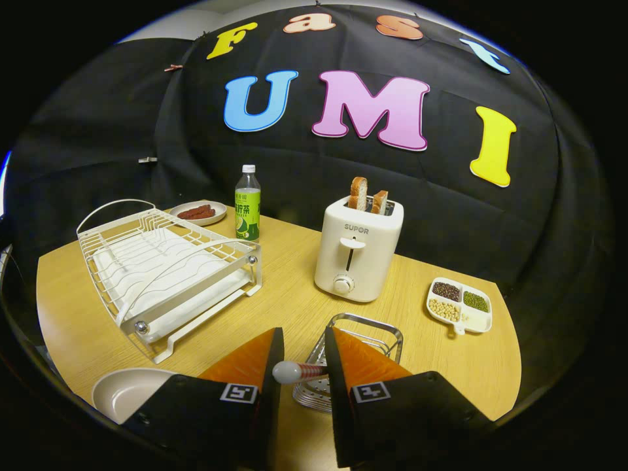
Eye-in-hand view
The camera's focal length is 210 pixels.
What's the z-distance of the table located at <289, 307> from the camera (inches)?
Approximately 12.4 in
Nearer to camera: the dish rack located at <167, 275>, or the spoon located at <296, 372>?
The spoon
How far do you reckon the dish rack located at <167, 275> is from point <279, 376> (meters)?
Approximately 0.360 m
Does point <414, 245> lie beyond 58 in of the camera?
No
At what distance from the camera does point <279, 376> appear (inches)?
Approximately 3.1 in
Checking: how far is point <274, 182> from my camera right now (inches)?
Approximately 26.6 in
